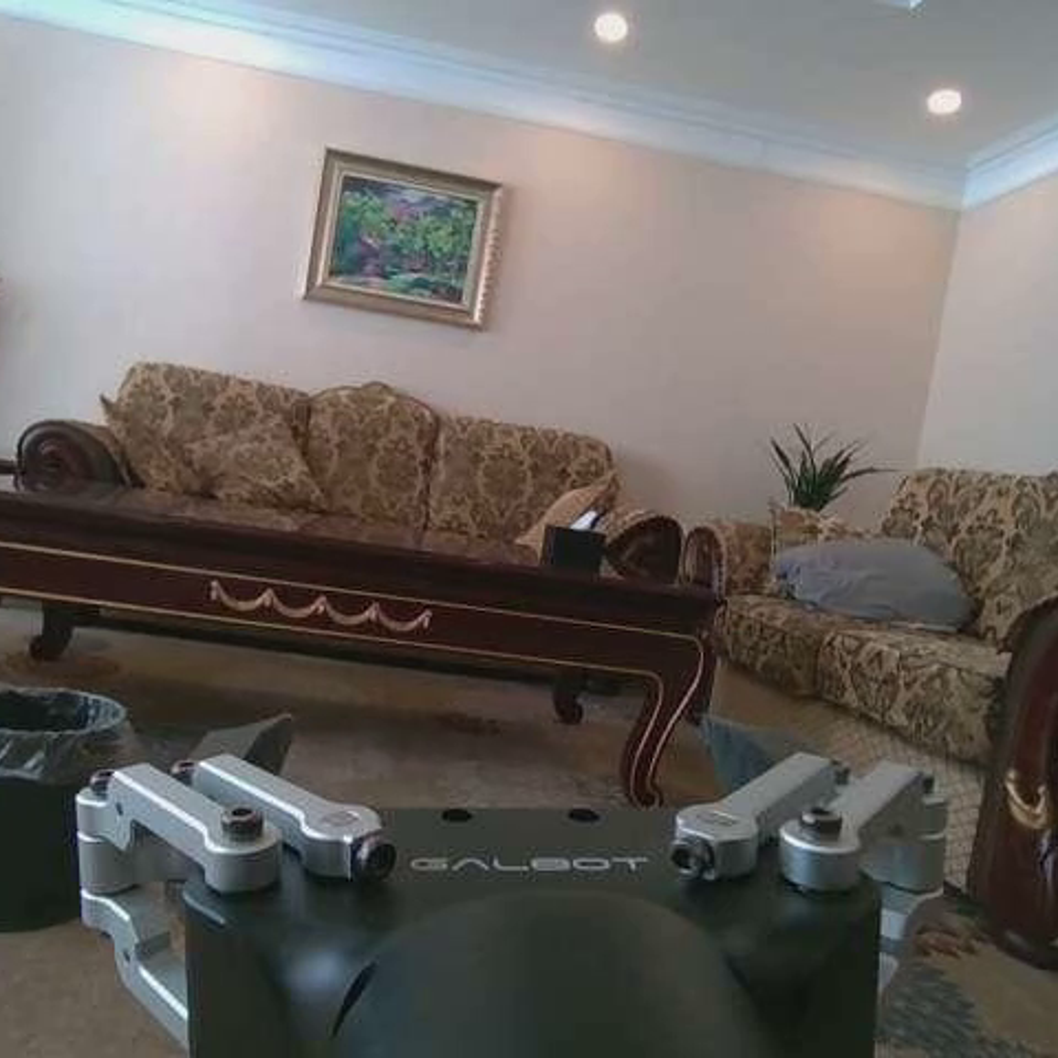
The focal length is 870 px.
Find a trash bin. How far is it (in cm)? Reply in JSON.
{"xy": [18, 748], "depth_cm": 108.4}
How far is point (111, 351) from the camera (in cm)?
367.8
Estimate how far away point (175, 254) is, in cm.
367.3
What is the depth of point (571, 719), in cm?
260.0
